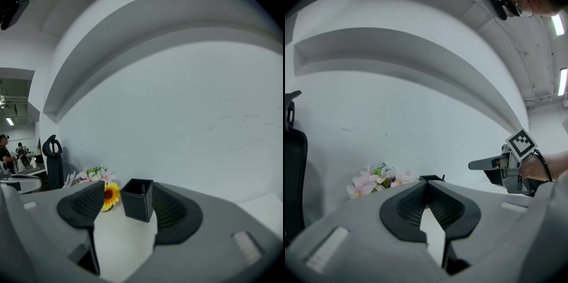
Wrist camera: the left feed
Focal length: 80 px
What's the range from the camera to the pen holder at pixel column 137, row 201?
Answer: 0.210 meters.
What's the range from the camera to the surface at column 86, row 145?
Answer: 0.422 meters.
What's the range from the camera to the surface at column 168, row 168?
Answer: 0.263 meters.
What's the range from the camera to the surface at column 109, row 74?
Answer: 0.303 meters.
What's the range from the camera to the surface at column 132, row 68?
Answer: 0.263 meters.
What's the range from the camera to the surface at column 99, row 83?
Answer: 0.330 meters.
